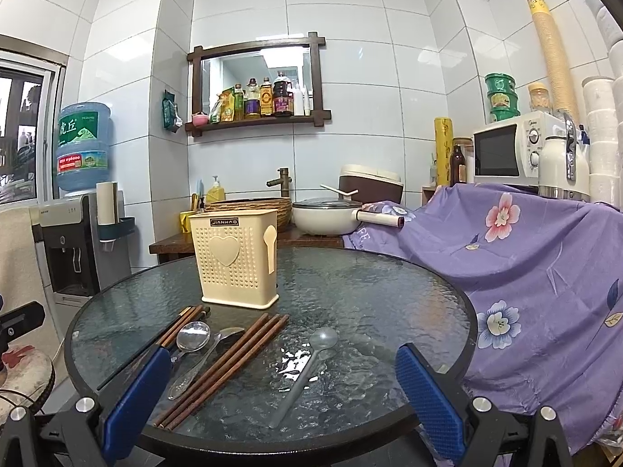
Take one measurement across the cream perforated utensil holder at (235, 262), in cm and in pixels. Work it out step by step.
Actual size ~ 16.3 cm
Edges: (233, 210), (235, 306)
Size in pixels = sqrt((235 - 233)**2 + (306 - 210)**2) = 96 px
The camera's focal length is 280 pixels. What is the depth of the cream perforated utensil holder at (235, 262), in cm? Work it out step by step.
Distance from the camera = focal length * actual size / size in pixels = 280 * 16.3 / 96 = 47.5 cm
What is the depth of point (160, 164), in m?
1.158
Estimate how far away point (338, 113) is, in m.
1.290
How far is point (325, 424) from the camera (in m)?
0.212
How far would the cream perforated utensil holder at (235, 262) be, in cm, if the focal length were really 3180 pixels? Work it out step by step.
Distance from the camera = focal length * actual size / size in pixels = 3180 * 16.3 / 96 = 539.9 cm
